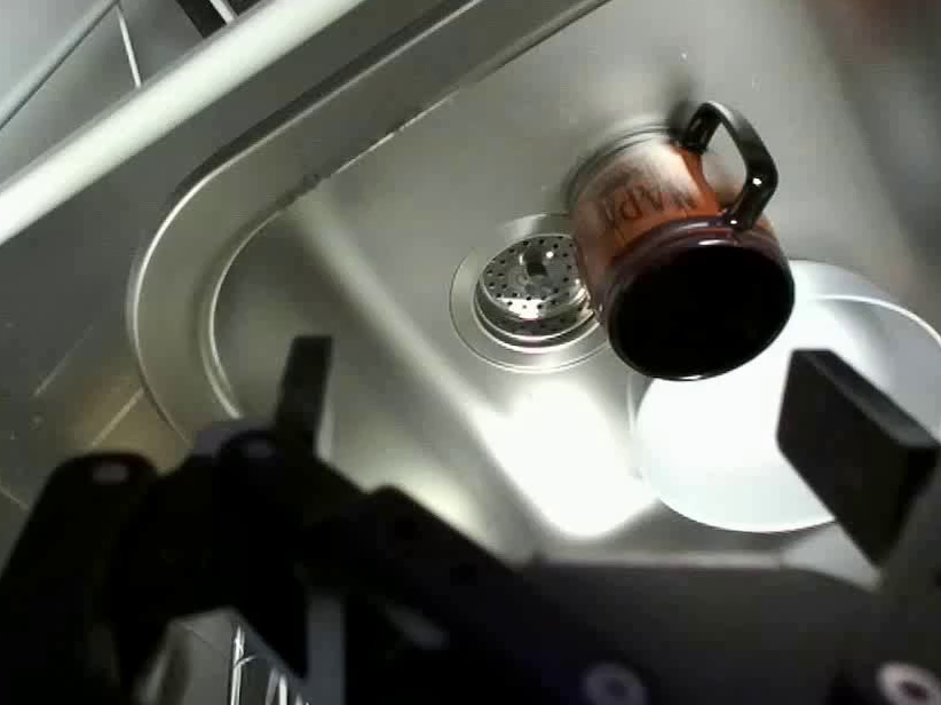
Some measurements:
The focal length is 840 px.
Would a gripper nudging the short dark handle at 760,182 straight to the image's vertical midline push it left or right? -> left
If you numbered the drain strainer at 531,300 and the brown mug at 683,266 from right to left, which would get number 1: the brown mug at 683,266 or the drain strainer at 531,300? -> the brown mug
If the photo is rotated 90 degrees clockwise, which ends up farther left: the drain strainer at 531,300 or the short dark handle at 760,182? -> the drain strainer
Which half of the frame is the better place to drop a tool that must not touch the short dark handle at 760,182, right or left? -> left
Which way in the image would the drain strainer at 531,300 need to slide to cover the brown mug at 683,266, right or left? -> right
